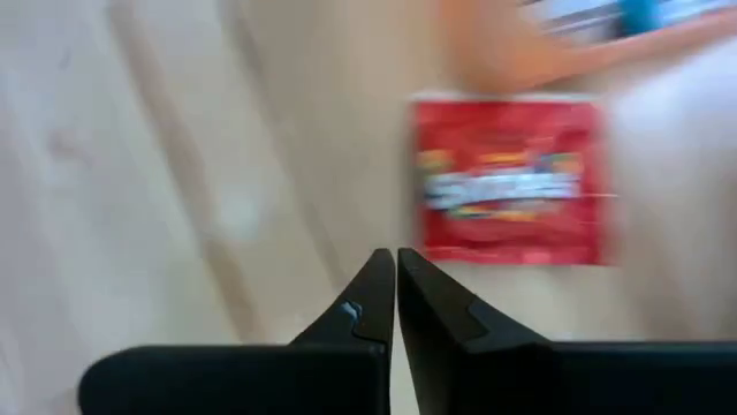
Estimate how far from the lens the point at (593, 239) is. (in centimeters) Roughly 16.0cm from the viewpoint.
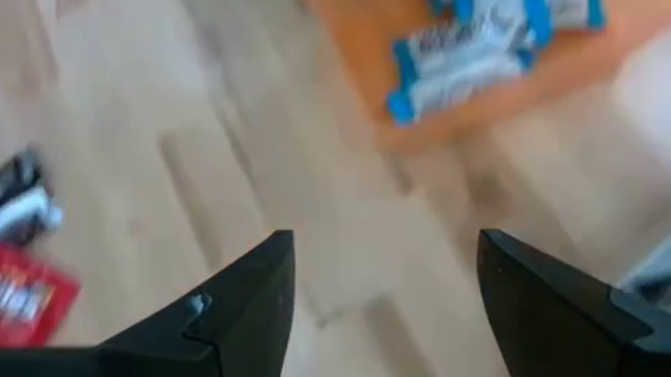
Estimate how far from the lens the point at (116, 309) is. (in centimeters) Roughly 27.4cm from the viewpoint.
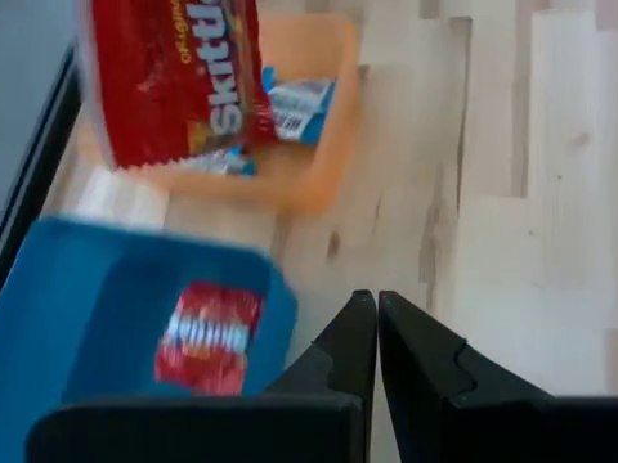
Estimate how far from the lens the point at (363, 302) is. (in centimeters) Roughly 9.5cm from the viewpoint.
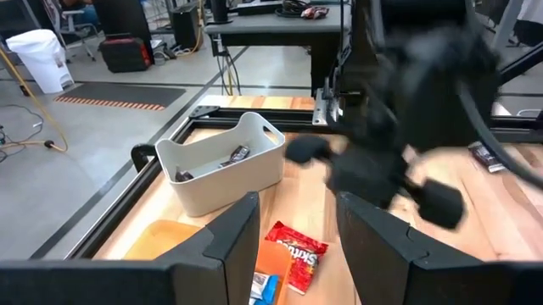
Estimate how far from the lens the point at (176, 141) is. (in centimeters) Roughly 58.6cm from the viewpoint.
